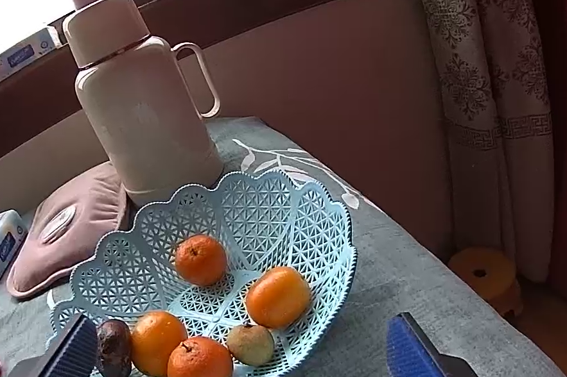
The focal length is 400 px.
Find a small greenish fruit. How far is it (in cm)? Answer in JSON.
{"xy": [249, 345], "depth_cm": 22.0}
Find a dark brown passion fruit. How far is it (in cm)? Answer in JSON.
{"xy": [112, 351], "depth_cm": 21.7}
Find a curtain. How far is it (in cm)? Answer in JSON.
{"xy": [481, 49], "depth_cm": 62.7}
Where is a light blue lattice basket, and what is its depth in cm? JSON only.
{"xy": [282, 202], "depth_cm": 30.1}
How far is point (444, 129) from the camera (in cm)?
86.5
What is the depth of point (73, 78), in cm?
59.6
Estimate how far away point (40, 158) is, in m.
0.631
